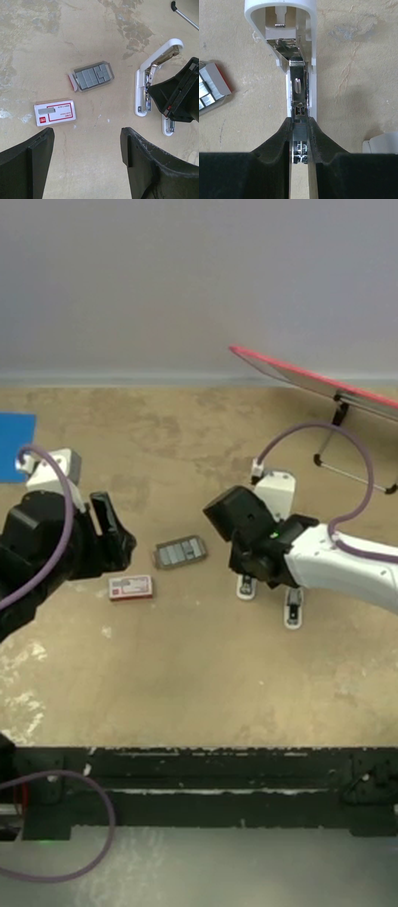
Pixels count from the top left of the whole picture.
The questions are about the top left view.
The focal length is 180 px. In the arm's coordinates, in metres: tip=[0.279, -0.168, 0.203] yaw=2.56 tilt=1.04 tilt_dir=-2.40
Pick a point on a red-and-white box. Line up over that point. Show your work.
Red-and-white box: at (55, 113)
Going straight down, the gripper lands at: (53, 130)
Error right in the image: about 0.000 m
Error up in the image: about 0.030 m
Image right, in the arm's axes = (cos(yaw), sin(yaw)) = (cos(2.56), sin(2.56)) = (-0.836, 0.549)
Image up, in the arm's axes = (-sin(yaw), cos(yaw)) = (-0.549, -0.836)
Move = error right * image right + error up * image up = 0.000 * (-0.836, 0.549) + 0.030 * (-0.549, -0.836) = (-0.016, -0.025) m
Goal = tip + move = (0.279, -0.168) + (-0.016, -0.025) = (0.263, -0.193) m
Length of the move = sqrt((-0.016)^2 + (-0.025)^2) = 0.030 m
Lined up to begin with (within 0.02 m)? 0.030 >= 0.02, so no
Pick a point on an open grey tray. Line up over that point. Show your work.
Open grey tray: at (92, 76)
Going straight down, the gripper lands at: (53, 130)
Error right in the image: about 0.070 m
Error up in the image: about 0.106 m
Image right, in the arm's axes = (cos(yaw), sin(yaw)) = (cos(2.56), sin(2.56)) = (-0.836, 0.549)
Image up, in the arm's axes = (-sin(yaw), cos(yaw)) = (-0.549, -0.836)
Move = error right * image right + error up * image up = 0.070 * (-0.836, 0.549) + 0.106 * (-0.549, -0.836) = (-0.117, -0.050) m
Goal = tip + move = (0.279, -0.168) + (-0.117, -0.050) = (0.162, -0.218) m
Length of the move = sqrt((-0.117)^2 + (-0.050)^2) = 0.127 m
Lined up to begin with (within 0.02 m)? 0.127 >= 0.02, so no
